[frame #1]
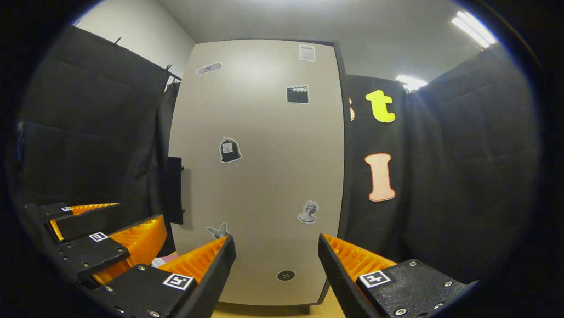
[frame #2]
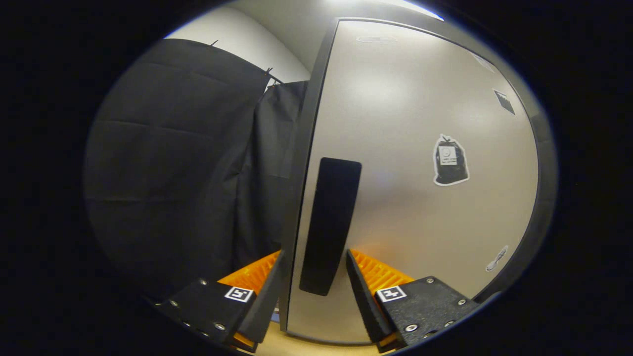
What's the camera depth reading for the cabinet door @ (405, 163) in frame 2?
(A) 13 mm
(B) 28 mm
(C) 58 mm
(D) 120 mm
(D)
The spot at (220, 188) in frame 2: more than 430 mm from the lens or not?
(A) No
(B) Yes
(B)
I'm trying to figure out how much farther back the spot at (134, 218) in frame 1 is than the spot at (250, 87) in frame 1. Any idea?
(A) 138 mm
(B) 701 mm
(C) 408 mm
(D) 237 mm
(C)
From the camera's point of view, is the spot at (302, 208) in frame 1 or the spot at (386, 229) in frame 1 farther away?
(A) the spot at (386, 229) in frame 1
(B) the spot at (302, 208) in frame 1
(A)
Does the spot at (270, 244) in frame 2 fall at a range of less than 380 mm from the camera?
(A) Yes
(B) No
(B)
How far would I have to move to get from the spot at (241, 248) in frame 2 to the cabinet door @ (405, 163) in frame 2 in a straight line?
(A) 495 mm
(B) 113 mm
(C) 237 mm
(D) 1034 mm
(D)
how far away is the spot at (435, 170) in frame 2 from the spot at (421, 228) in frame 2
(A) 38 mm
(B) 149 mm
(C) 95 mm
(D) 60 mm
(D)
